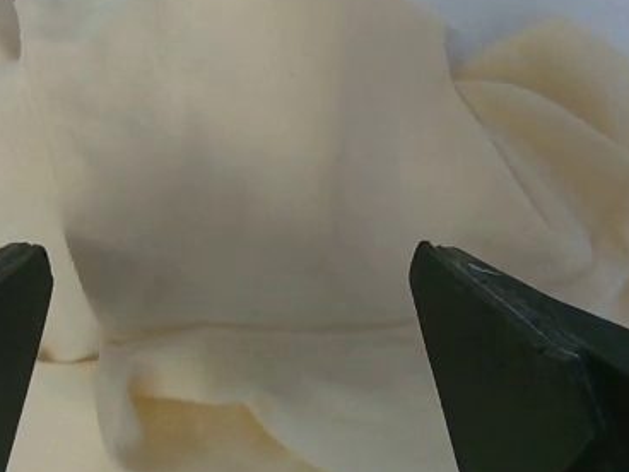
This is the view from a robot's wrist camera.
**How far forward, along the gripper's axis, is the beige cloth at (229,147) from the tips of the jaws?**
3.1 cm

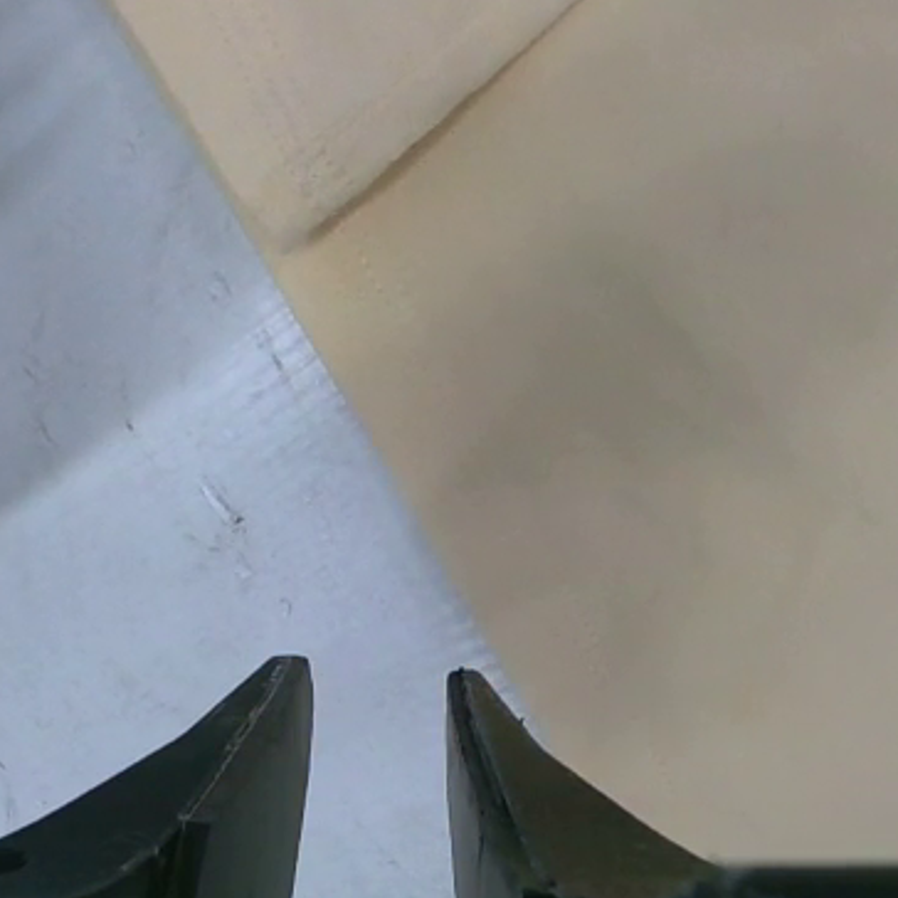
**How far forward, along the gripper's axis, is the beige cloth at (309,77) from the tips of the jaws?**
8.2 cm

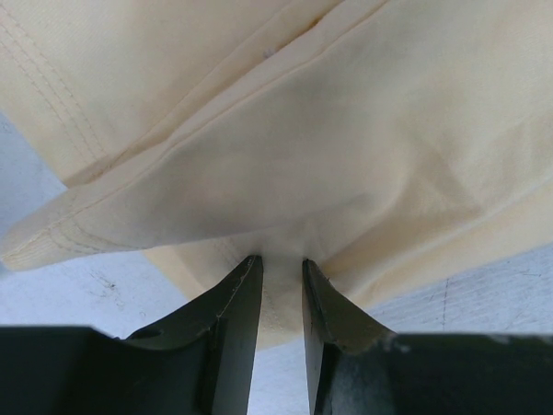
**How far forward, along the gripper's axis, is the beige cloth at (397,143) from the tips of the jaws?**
1.3 cm

